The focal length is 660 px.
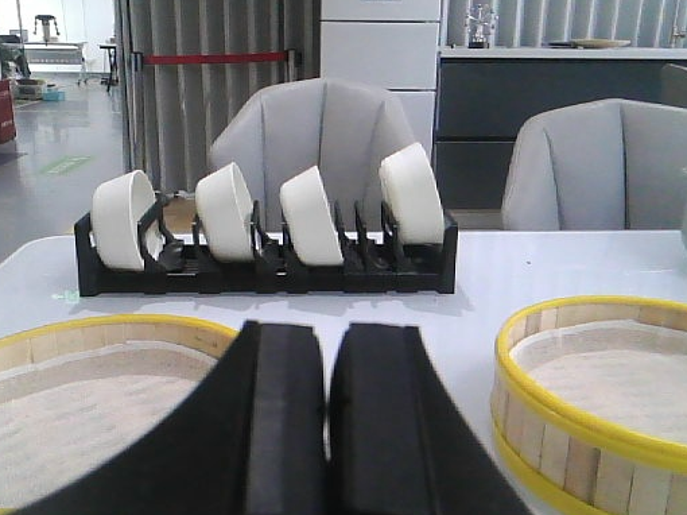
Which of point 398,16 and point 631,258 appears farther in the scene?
point 398,16

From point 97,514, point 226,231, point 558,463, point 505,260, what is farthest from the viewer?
point 505,260

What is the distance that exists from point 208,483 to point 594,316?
0.521m

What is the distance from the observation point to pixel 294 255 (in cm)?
73.0

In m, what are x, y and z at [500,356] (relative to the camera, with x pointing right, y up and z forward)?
(0.105, -0.066, 0.450)

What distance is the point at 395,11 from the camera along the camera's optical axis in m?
2.935

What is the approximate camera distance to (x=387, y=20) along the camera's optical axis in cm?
295.3

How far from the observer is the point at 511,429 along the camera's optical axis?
0.437 m

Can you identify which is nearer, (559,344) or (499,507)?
(499,507)

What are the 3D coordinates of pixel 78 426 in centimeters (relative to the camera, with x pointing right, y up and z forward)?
(-17.1, -10.9, 43.2)

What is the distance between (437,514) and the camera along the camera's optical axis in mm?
74

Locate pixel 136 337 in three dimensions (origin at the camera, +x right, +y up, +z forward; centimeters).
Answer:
(-15.8, -6.1, 50.6)

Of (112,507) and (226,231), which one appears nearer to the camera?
(112,507)

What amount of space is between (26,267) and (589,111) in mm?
897

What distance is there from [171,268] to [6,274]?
0.666ft

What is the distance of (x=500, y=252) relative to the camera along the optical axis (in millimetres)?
864

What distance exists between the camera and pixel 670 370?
1.675ft

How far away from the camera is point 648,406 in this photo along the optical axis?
46.2cm

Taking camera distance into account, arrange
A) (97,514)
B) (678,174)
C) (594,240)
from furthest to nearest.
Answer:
(678,174)
(594,240)
(97,514)

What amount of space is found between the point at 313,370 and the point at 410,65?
10.130ft

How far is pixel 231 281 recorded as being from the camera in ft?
2.326

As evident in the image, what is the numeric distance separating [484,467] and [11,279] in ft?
2.514

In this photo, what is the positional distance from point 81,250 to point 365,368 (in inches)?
25.66
